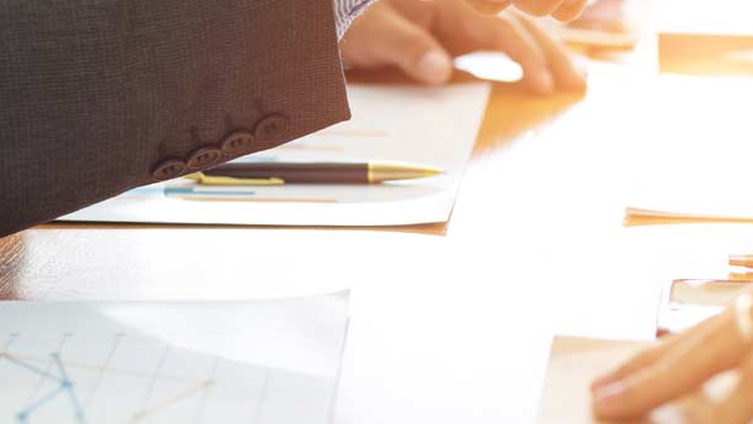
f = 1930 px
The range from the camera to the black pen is 93 cm.
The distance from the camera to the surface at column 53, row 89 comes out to 81 cm.
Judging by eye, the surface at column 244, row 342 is 77 cm from the camera.
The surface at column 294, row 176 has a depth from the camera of 93 cm.
